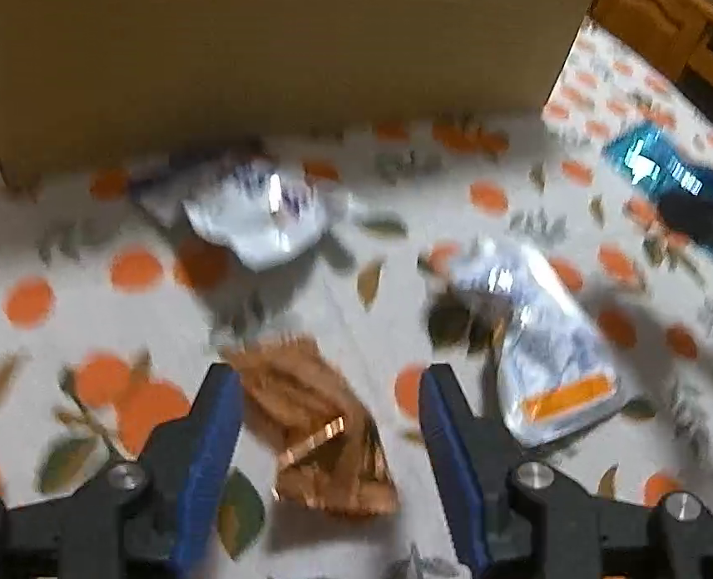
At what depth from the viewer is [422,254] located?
0.208 meters

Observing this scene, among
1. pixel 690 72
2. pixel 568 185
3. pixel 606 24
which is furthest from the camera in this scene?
pixel 606 24

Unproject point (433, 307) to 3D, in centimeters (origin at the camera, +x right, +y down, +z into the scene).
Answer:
(2.9, 0.7, 19.3)

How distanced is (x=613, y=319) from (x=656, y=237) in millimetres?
79

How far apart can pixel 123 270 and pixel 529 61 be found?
0.235m

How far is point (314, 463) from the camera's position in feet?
0.443

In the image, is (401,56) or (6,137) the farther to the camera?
(401,56)

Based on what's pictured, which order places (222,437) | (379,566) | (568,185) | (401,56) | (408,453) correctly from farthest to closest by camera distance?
1. (568,185)
2. (401,56)
3. (408,453)
4. (379,566)
5. (222,437)

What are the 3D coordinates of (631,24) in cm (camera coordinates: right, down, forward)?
(82.5, -75.4, 119.5)

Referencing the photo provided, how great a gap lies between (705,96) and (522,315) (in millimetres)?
1528

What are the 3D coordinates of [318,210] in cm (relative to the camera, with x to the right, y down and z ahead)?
(-1.4, -2.8, 18.2)

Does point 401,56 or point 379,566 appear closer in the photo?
point 379,566

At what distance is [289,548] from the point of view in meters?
0.131

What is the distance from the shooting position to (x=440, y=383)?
0.372 ft

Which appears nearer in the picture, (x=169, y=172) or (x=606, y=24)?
(x=169, y=172)

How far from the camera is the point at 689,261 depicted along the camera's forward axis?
24.2cm

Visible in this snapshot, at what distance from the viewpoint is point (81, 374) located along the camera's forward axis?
14.9 centimetres

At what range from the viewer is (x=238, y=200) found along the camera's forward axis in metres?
0.173

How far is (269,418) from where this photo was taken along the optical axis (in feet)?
0.505

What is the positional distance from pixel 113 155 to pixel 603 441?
231 mm

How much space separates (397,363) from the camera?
6.89 inches

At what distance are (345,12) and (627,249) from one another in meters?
0.179

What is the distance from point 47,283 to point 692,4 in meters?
1.516
